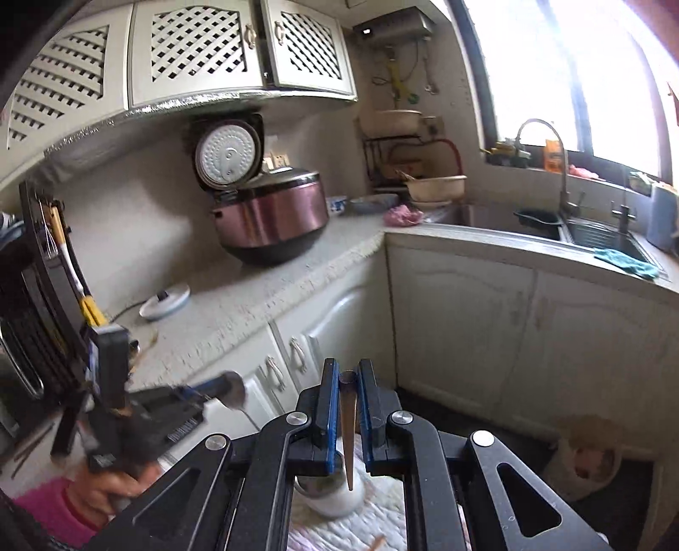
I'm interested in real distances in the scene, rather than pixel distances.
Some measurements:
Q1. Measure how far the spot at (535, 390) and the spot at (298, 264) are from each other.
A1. 839 mm

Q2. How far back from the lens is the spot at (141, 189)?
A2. 574 mm

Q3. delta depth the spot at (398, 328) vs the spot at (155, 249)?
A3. 279 mm

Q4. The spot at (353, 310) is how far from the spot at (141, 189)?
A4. 765 mm

